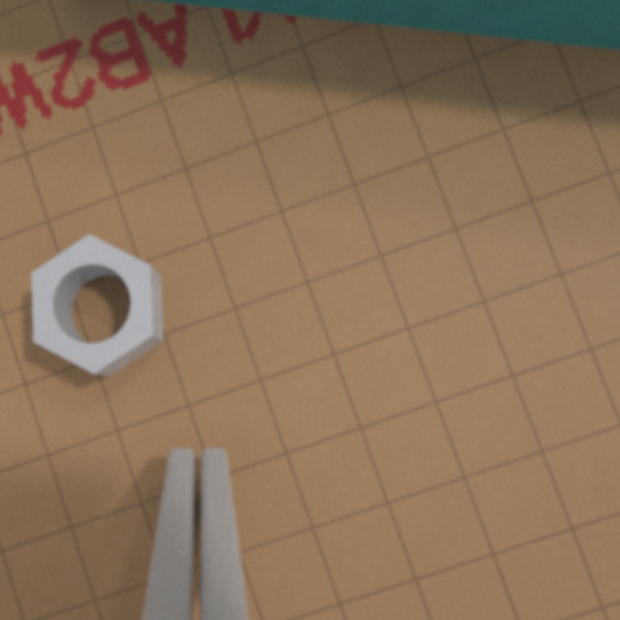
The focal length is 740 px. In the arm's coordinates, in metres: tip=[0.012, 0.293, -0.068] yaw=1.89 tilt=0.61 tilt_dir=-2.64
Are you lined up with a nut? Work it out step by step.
Nut: at (64, 289)
Going straight down, the gripper lands at: (200, 479)
Error right in the picture ≈ -0.019 m
Error up in the picture ≈ 0.026 m
Picture right, in the arm's axes = (cos(yaw), sin(yaw)) = (cos(1.89), sin(1.89)) = (-0.314, 0.949)
Picture up, in the arm's axes = (-sin(yaw), cos(yaw)) = (-0.949, -0.314)
Move = error right × picture right + error up × picture up = -0.019 × (-0.314, 0.949) + 0.026 × (-0.949, -0.314) = (-0.019, -0.026) m
Target = tip + move = (0.012, 0.293) + (-0.019, -0.026) = (-0.007, 0.267) m
Length of the move = √((-0.019)² + (-0.026)²) = 0.032 m
Lined up (within 0.02 m)? 0.032 ≥ 0.02, so no
